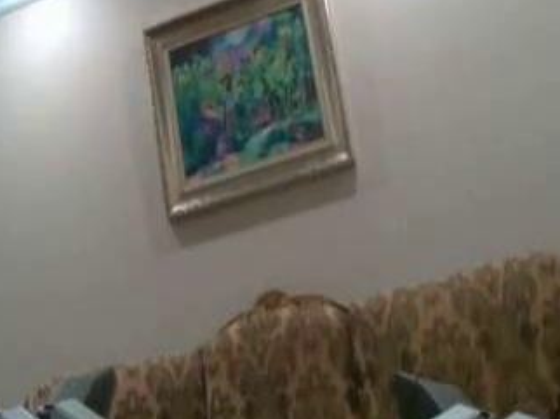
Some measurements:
- point 242,232 depth: 2.3 m
- point 552,53 depth: 2.3 m
- point 171,272 depth: 2.4 m
- point 60,306 depth: 2.4 m
- point 383,176 depth: 2.3 m
- point 346,204 depth: 2.3 m
- camera range to point 453,226: 2.3 m
